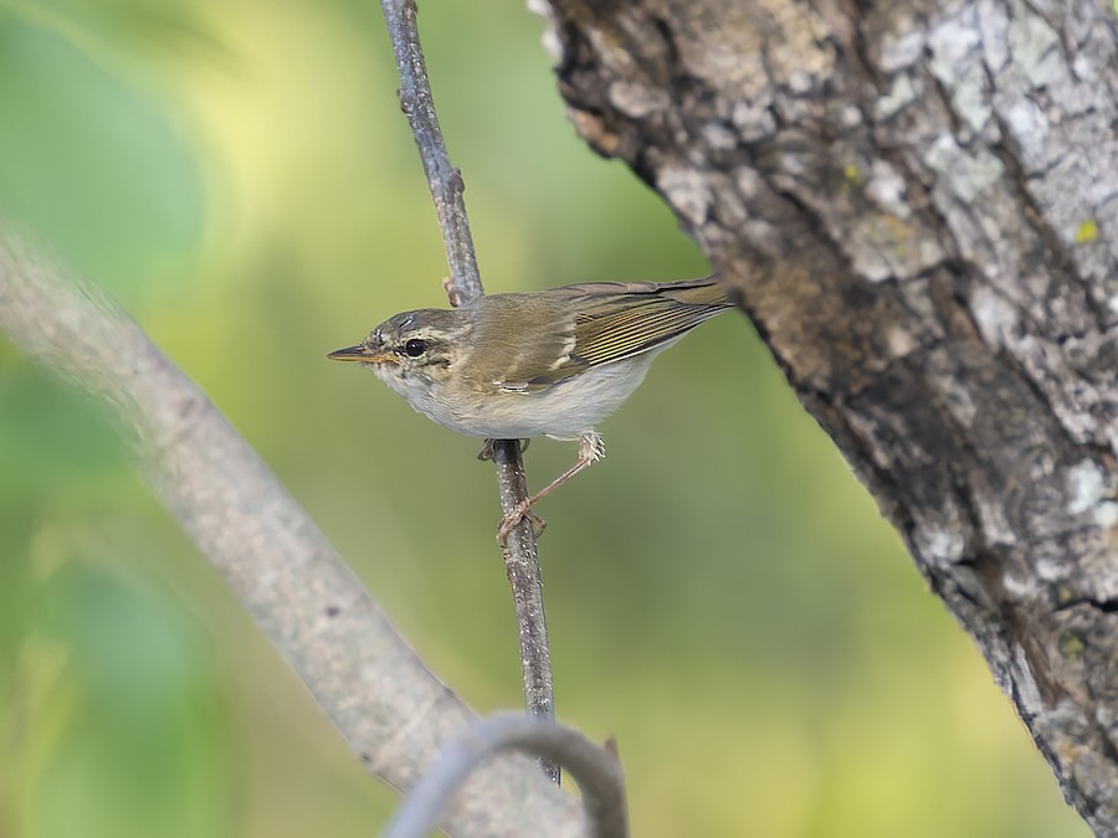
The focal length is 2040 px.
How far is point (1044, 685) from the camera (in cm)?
29.1
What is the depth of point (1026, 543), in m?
0.283
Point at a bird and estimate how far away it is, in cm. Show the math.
Location: (533, 361)
Edge pixels: (328, 355), (731, 308)
Size in the image = √((731 - 328)² + (355 - 308)²) = 406 px
Actual size ≈ 10.0 cm
Depth = focal length × actual size / size in the image = 2040 × 10.0 / 406 = 50.2 cm
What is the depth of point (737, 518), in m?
0.560
